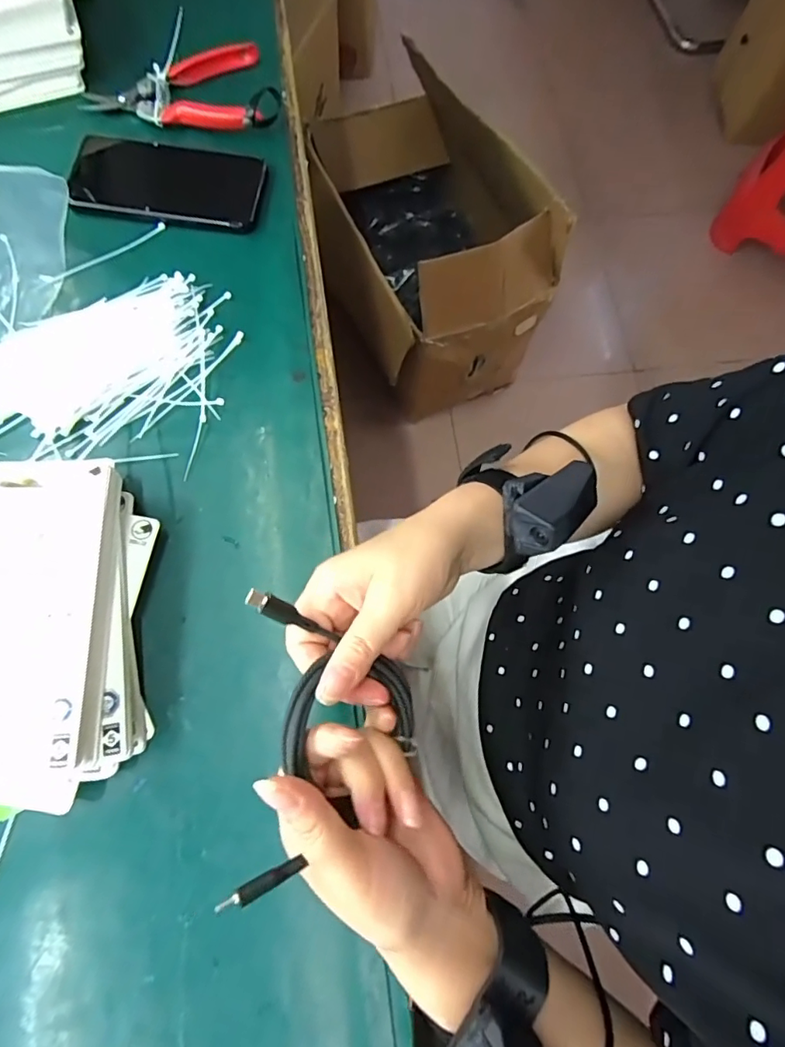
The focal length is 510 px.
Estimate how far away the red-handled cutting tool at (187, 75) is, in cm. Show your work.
Edges: (83, 108), (280, 94)
Physical span parallel to the image plane ≈ 17.8 cm
Apparent span = sqrt((280 - 83)^2 + (108 - 94)^2) = 197 px
Distance = focal length * physical span / apparent span = 510 * 17.8 / 197 = 46.1 cm
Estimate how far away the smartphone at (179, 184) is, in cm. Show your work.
Edges: (71, 170), (262, 197)
Physical span parallel to the image plane ≈ 16.3 cm
Apparent span = sqrt((262 - 71)^2 + (197 - 170)^2) = 193 px
Distance = focal length * physical span / apparent span = 510 * 16.3 / 193 = 43.1 cm
